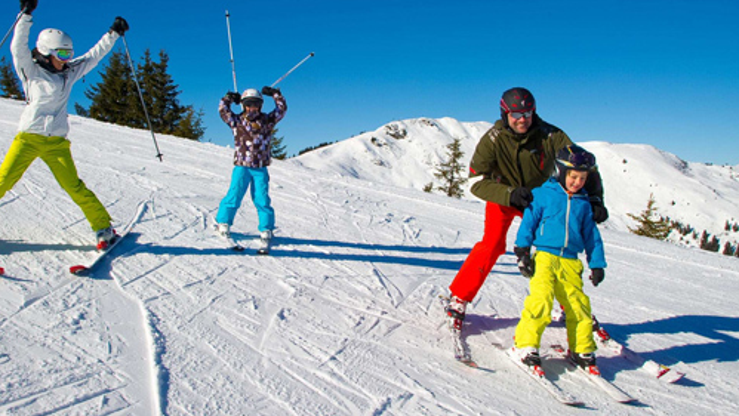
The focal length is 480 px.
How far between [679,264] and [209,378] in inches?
314

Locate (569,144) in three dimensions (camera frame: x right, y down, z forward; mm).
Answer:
(1600, -512, 3931)

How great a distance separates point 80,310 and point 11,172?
1.68m

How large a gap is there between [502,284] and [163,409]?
4.15 m

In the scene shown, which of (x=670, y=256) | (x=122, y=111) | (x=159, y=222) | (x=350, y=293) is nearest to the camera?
(x=350, y=293)

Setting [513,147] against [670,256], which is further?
[670,256]

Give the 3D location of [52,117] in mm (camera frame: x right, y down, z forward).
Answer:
(-2941, -837, 4267)

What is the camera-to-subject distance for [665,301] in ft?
19.8

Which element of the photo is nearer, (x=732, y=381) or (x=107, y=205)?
(x=732, y=381)

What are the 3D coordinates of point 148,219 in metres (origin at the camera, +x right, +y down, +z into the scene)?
(-2.92, 0.16, 6.16)

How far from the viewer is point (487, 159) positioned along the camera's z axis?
4056 mm

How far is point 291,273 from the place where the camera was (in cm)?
506

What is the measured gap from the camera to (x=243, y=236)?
243 inches

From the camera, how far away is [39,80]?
4175 mm

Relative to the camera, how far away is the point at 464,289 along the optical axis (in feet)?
13.5

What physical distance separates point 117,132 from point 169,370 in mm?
12580

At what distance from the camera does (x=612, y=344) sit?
4.19m

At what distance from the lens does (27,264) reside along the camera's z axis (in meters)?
4.08

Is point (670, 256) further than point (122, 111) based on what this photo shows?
No

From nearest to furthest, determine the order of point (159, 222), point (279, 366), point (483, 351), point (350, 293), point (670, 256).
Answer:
1. point (279, 366)
2. point (483, 351)
3. point (350, 293)
4. point (159, 222)
5. point (670, 256)

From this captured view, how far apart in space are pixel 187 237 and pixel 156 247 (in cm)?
58

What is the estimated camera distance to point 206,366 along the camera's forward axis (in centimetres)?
300

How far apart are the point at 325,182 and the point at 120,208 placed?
4.90m
